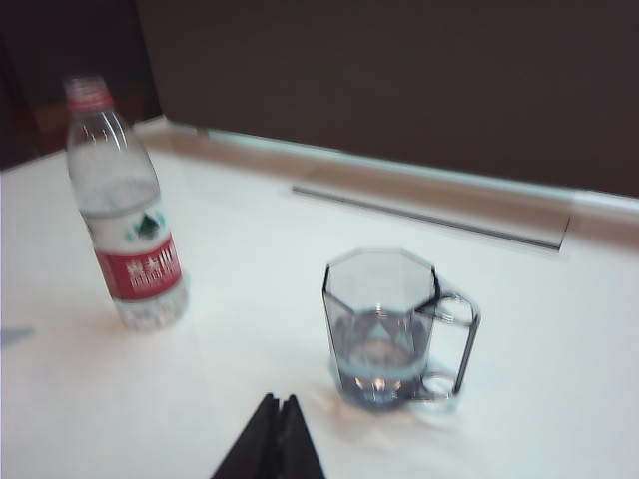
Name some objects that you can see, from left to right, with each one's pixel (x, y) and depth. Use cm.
1. plastic water bottle: [113, 178], 35.4 cm
2. clear glass mug: [382, 306], 36.1 cm

